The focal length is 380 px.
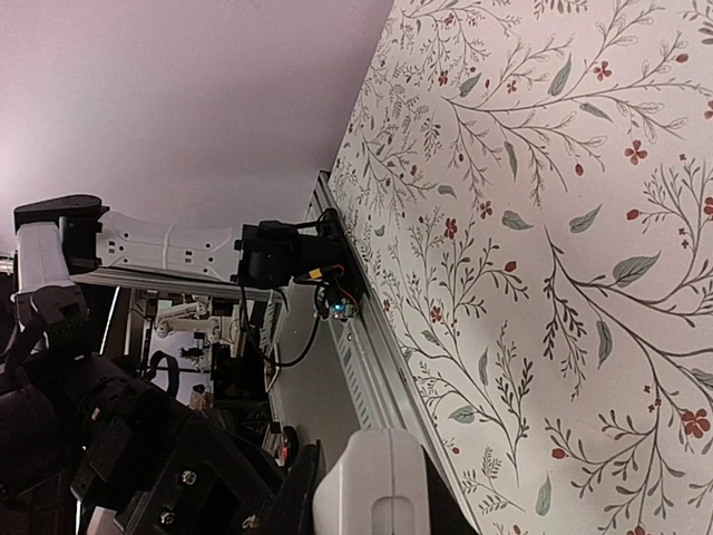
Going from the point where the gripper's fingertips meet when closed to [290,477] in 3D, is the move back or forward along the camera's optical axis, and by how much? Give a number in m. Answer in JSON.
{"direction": "back", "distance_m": 0.018}

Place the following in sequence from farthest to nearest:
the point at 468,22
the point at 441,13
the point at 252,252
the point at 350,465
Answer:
1. the point at 252,252
2. the point at 441,13
3. the point at 468,22
4. the point at 350,465

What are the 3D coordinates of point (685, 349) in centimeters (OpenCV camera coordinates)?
(16.0, 4.1, 13.4)

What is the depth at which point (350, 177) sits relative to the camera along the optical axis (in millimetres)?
563

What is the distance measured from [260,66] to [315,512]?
63.0 cm

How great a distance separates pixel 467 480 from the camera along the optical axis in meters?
0.262

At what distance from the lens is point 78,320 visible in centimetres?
20.5

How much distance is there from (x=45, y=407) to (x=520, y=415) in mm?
295

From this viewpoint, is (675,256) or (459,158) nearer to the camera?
(675,256)

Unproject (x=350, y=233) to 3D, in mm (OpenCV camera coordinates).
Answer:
(-11, -45, 535)

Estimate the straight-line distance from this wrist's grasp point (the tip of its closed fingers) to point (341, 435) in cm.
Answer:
43.4

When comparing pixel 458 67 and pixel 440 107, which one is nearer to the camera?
pixel 458 67

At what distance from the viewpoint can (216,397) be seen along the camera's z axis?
340.8 cm

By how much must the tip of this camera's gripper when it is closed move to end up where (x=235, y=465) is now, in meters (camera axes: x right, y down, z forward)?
(-0.049, 0.026, 0.037)

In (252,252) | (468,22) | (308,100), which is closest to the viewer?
(468,22)

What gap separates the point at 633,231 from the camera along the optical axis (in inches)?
6.70

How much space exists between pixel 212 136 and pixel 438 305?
49.8cm

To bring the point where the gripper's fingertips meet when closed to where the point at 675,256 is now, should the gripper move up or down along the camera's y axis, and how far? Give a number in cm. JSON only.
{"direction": "up", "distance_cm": 5.7}

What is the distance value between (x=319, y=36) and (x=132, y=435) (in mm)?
606

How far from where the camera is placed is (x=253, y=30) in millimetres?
509

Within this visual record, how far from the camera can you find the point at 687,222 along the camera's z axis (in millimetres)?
139

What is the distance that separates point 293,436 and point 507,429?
0.521 m

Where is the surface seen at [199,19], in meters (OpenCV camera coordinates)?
(-0.247, -0.384, 0.472)

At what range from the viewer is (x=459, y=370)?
0.295m

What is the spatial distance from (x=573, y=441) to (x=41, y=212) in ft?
1.794

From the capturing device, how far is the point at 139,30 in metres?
0.450

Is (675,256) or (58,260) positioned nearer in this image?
(675,256)
